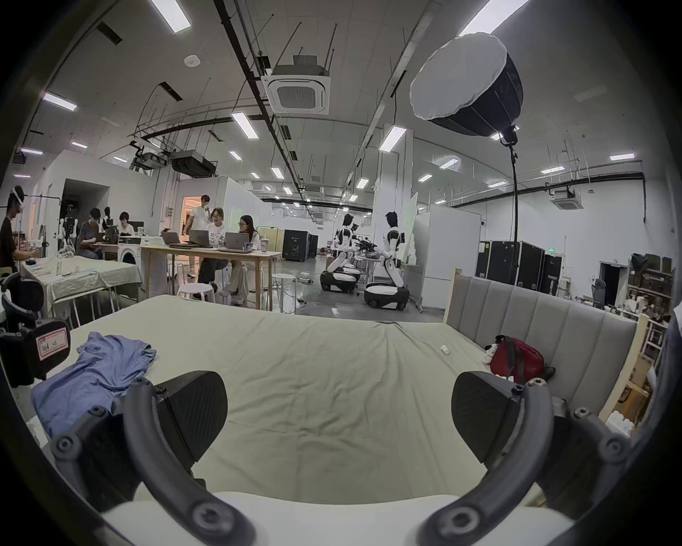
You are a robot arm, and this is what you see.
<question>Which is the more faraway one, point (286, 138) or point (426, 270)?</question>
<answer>point (286, 138)</answer>
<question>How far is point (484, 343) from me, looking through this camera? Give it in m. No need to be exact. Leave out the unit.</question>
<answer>0.8</answer>
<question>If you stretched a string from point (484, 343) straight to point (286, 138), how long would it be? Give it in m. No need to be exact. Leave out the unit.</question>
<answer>8.4</answer>
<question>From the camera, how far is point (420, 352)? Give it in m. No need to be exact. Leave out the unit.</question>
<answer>0.8</answer>
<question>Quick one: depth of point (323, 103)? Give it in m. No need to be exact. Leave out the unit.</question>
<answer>2.5</answer>
